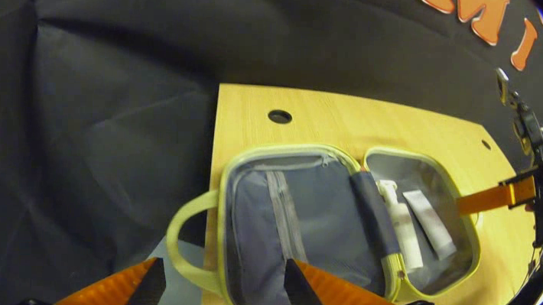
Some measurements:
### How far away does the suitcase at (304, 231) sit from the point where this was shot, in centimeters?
Estimated at 31.5 cm.

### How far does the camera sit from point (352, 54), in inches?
20.5 in from the camera.

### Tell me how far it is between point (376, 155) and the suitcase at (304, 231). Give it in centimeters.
Roughly 22.3 cm.

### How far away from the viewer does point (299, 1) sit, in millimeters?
400 mm or so.

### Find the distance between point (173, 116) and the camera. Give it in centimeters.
Close to 61.8 cm.

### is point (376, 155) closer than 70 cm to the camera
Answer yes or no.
Yes.

